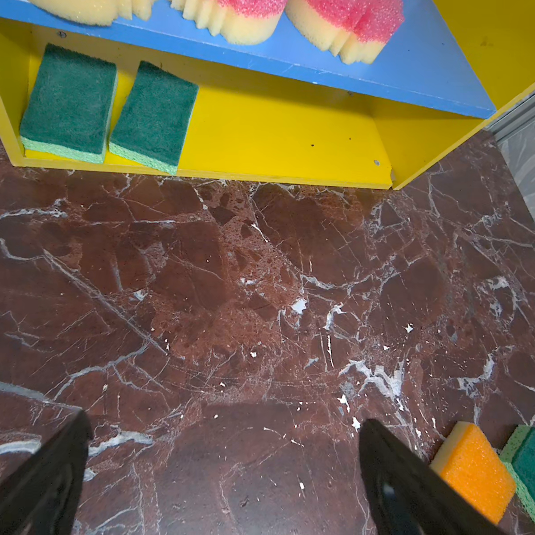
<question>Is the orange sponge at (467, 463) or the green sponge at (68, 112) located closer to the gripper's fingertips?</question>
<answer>the green sponge</answer>
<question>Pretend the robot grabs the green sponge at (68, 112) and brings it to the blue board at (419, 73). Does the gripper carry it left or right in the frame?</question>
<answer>right</answer>
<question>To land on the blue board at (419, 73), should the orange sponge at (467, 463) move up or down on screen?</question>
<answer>up</answer>
